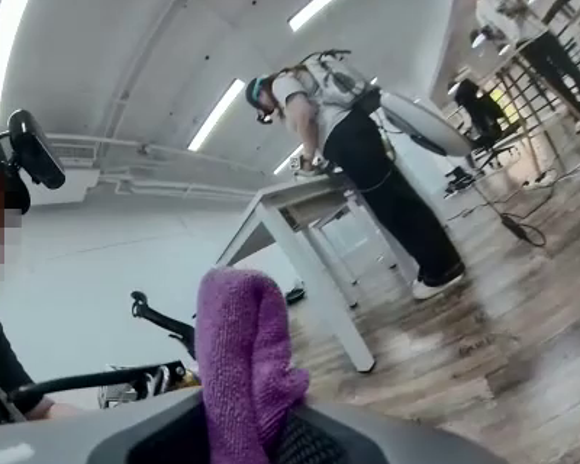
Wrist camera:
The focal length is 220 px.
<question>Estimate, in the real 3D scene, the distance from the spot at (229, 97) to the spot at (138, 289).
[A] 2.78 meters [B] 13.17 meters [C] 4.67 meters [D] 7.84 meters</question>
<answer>[A] 2.78 meters</answer>
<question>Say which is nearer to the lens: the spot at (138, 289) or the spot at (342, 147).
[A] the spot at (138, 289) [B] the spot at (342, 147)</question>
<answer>[B] the spot at (342, 147)</answer>
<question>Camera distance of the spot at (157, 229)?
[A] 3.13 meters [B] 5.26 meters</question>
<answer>[A] 3.13 meters</answer>
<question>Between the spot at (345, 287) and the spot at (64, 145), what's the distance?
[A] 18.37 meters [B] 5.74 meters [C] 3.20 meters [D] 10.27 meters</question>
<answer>[C] 3.20 meters</answer>
